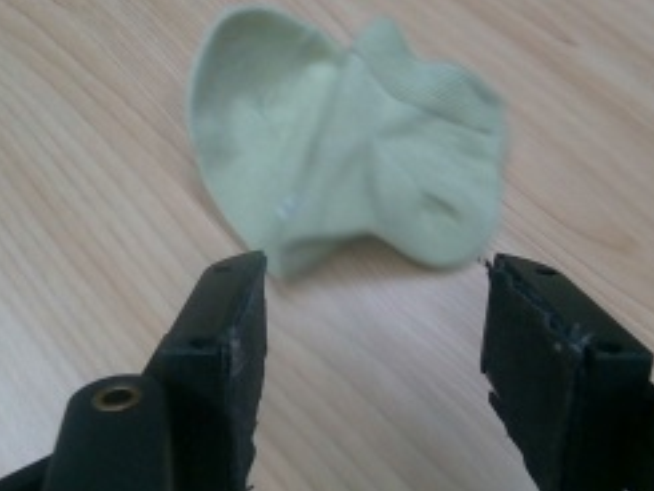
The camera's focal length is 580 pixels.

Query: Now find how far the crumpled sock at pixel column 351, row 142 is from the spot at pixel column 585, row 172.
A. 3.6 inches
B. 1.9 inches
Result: A
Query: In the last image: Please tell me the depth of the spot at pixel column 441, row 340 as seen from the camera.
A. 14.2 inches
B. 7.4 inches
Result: B
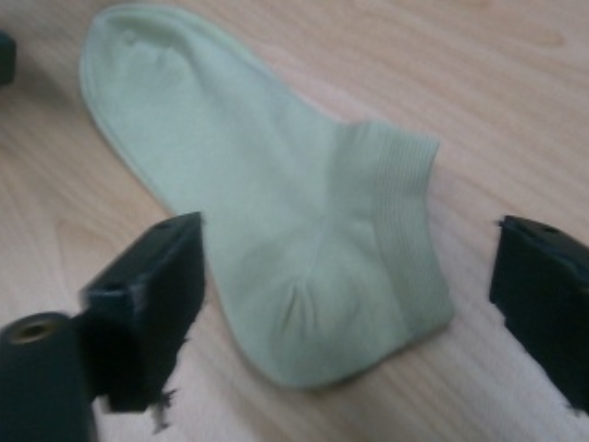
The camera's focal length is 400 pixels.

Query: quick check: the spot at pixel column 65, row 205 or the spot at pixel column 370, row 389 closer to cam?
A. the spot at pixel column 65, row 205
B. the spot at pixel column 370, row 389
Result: B
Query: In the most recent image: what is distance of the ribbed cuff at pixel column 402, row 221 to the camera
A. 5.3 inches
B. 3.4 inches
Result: A
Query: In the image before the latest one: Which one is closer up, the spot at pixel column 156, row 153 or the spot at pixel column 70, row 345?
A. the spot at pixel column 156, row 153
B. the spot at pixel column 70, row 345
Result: B
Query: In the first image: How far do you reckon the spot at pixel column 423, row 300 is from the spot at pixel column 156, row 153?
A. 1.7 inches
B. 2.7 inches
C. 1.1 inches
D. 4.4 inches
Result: D
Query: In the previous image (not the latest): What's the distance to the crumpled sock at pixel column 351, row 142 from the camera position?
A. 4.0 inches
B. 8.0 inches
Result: B
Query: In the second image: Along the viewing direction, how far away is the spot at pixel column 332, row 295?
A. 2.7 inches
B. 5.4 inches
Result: B
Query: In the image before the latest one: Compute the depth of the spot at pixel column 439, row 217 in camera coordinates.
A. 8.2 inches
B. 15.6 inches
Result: A
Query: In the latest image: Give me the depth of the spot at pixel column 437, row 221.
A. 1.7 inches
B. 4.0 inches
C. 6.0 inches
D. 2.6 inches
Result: C
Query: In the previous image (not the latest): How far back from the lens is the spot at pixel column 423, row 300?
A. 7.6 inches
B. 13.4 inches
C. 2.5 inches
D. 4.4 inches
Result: A
